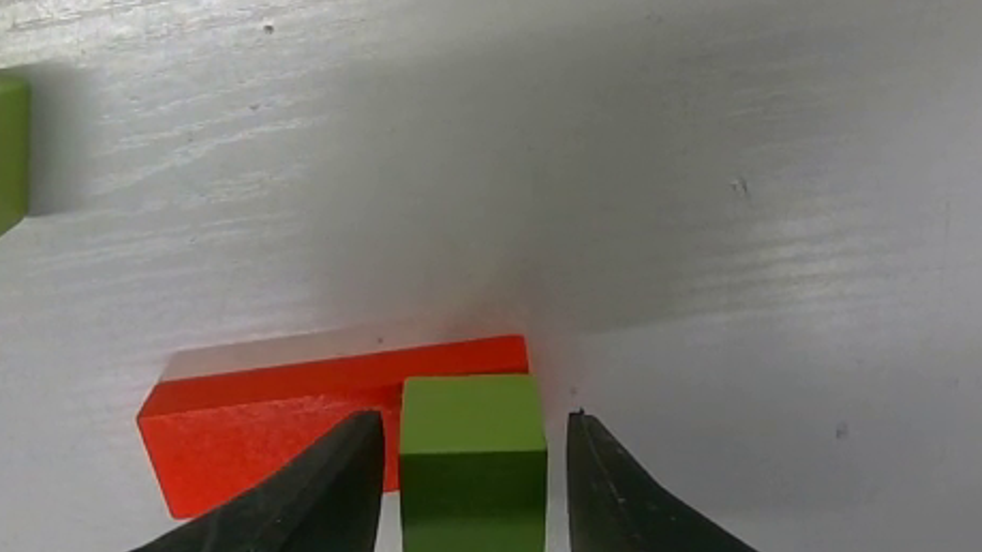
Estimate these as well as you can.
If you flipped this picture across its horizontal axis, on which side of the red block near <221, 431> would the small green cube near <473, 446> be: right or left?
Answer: Right.
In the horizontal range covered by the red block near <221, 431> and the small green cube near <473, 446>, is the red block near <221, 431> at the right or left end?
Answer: Left.
